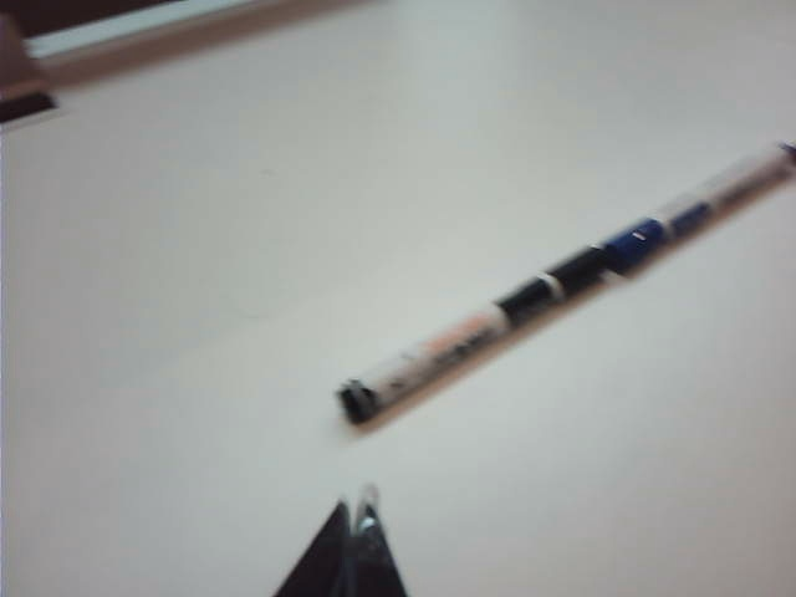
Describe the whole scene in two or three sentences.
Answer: Two markers, one with black parts and one with blue parts, lie end to end in a diagonal line on a plain, pale surface. The dark tips of a gripper show at the bottom edge, and some dark, blurry shapes are in the top left corner.
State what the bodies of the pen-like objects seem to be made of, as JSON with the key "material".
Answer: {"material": "plastic"}
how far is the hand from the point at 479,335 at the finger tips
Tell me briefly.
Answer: The gap is 15.1 centimeters.
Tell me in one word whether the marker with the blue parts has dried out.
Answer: Unknown
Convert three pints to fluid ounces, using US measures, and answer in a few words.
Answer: 48 US fluid ounces
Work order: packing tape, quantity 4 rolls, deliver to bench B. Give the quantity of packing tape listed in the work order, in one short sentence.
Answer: The work order lists 4 rolls of packing tape.
